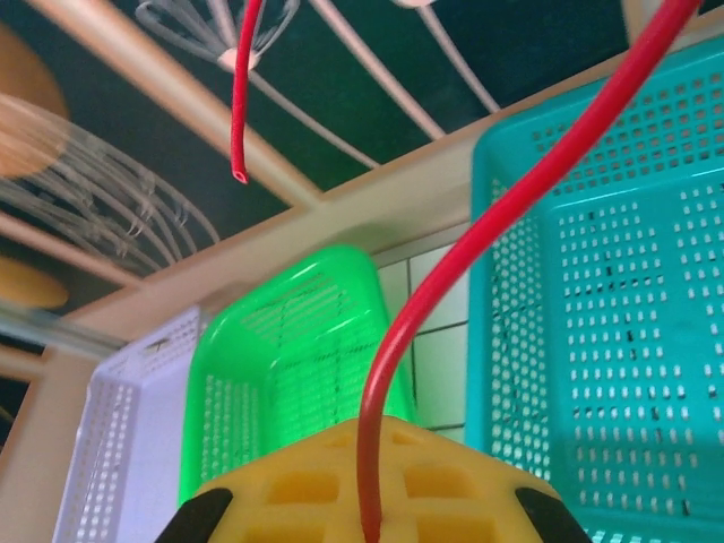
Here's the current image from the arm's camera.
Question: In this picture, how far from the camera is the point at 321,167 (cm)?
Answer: 46.2

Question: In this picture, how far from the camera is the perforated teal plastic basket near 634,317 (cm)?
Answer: 36.1

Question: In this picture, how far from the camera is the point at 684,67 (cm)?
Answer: 32.0

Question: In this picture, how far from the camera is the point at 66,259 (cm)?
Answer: 62.6

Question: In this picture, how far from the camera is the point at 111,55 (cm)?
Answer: 35.6

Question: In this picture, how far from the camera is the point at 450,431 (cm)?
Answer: 41.2

